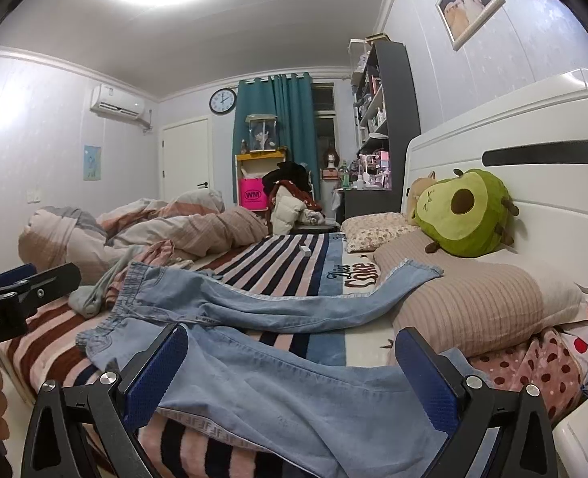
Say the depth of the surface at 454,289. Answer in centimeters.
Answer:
36.5 centimetres
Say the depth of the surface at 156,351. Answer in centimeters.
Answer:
8.1 centimetres
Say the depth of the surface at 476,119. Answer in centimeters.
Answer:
67.0 centimetres
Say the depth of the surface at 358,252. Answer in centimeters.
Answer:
103.9 centimetres
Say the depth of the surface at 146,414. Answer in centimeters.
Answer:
6.2 centimetres
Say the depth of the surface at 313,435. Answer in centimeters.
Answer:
20.5 centimetres
